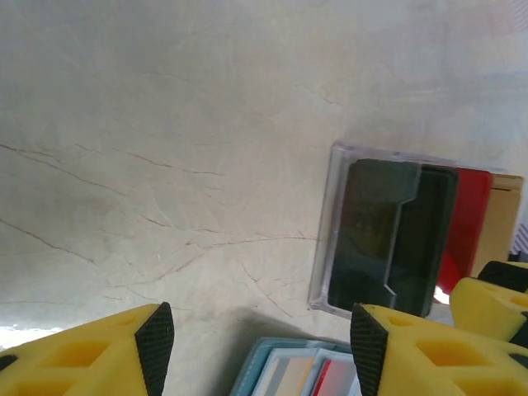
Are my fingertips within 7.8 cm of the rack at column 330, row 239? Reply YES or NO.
NO.
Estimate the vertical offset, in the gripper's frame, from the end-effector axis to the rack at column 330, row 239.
4.0 cm down.
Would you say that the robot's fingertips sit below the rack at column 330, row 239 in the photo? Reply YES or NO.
YES.
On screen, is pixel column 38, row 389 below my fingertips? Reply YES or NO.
YES.
